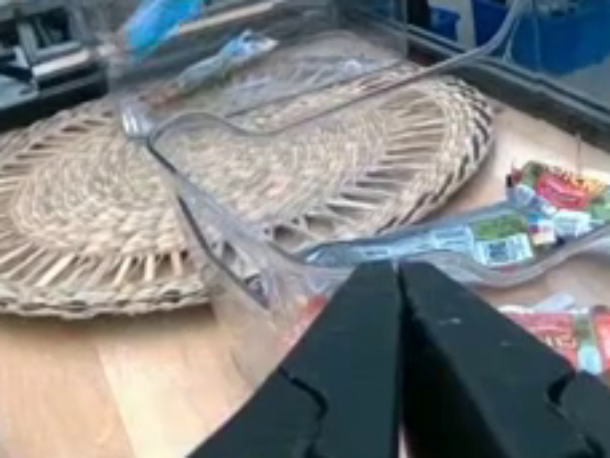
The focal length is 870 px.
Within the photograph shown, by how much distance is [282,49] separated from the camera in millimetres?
716

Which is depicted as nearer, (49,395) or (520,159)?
(49,395)

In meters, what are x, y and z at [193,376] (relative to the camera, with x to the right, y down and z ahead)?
(-0.048, 0.063, 0.387)

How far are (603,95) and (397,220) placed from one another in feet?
0.527

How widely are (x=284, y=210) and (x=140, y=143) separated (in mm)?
180

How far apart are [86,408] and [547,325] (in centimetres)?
19.6

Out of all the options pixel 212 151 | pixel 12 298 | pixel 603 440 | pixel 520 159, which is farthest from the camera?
pixel 212 151

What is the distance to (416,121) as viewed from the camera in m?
0.564

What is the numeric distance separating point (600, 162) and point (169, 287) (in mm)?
247

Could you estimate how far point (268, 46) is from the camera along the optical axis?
0.710 m

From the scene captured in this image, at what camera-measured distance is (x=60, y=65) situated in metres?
0.799

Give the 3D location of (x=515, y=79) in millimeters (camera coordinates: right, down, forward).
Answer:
(141, -101, 574)

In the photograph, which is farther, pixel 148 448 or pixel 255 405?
pixel 148 448

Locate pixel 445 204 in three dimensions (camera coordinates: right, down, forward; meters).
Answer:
(0.076, -0.014, 0.470)

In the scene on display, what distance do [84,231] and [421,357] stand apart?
1.486 feet

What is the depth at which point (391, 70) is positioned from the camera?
664 millimetres

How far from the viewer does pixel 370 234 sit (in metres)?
0.445

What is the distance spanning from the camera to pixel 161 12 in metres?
0.653

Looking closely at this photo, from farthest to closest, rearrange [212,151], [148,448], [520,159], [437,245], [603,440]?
[212,151] → [520,159] → [437,245] → [148,448] → [603,440]

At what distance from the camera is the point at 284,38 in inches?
28.36

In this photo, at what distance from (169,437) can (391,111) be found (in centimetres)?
30.9

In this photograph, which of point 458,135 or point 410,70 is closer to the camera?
point 458,135

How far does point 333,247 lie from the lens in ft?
1.371
